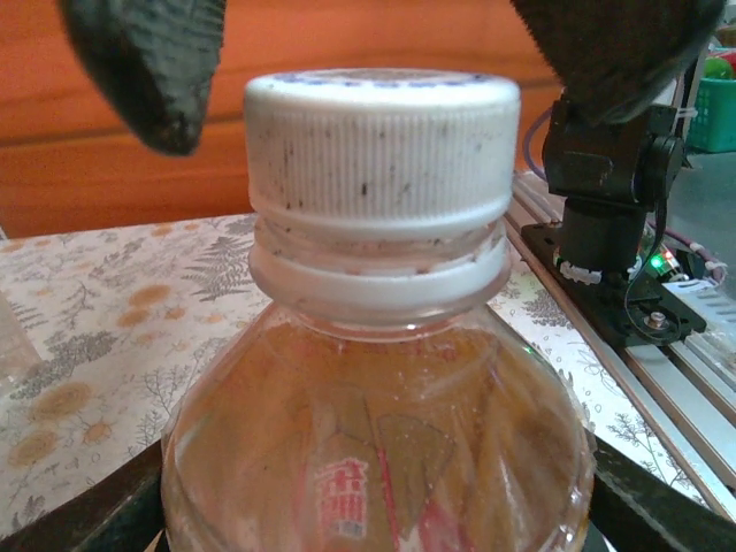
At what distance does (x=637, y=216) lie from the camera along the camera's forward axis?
33.8cm

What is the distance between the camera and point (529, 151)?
66.2cm

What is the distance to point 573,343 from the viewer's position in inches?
12.89

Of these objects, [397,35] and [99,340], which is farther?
[397,35]

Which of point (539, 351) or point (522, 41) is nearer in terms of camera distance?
point (539, 351)

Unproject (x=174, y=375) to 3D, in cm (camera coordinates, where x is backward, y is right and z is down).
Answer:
(-33.8, -14.7, 7.6)

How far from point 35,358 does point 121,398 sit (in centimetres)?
10.7

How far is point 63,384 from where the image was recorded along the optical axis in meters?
0.34

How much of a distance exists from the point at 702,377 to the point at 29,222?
826 mm

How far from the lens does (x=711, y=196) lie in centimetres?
55.1

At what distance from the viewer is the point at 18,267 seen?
1.770ft

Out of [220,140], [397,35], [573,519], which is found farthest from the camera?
[220,140]

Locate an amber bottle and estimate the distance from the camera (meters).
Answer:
(380, 460), 0.060 meters

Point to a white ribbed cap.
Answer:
(382, 143)

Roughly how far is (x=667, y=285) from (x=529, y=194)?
0.793 feet

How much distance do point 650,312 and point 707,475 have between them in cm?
13.3

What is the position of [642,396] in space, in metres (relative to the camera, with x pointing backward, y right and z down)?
(-0.276, 0.170, 0.075)

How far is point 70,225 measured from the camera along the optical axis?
665 millimetres

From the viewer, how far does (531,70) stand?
2.025ft
